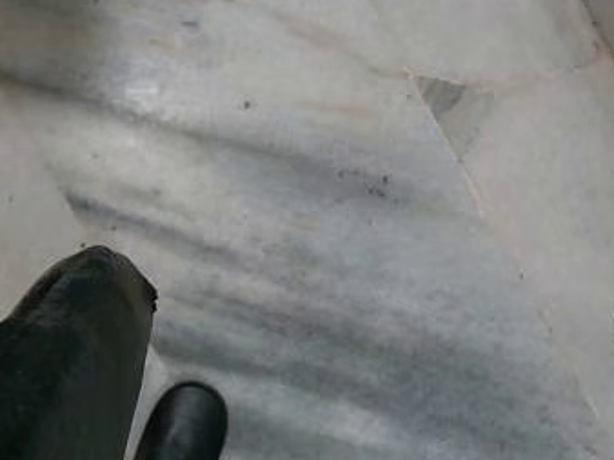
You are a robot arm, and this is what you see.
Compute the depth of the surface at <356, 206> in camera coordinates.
665 mm.
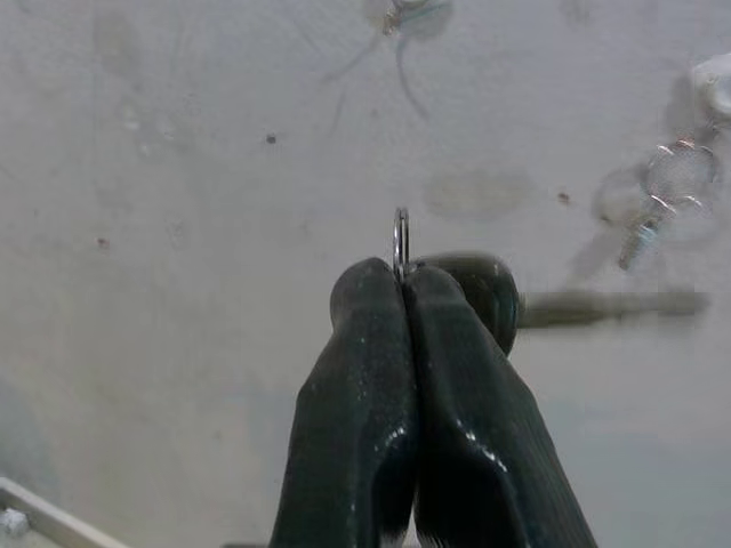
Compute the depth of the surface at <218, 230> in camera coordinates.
483 mm.
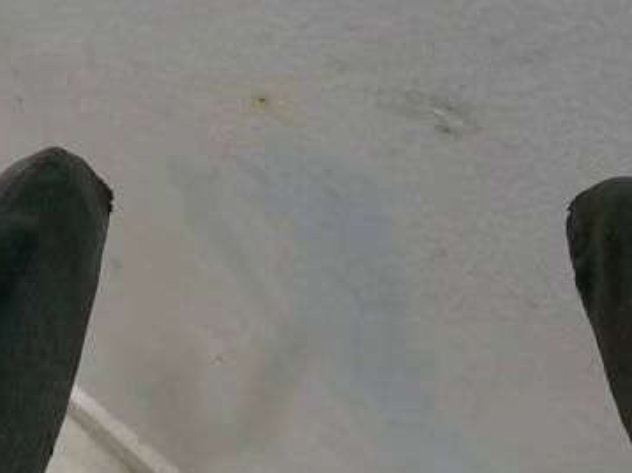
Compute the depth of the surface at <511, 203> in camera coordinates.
236 mm.
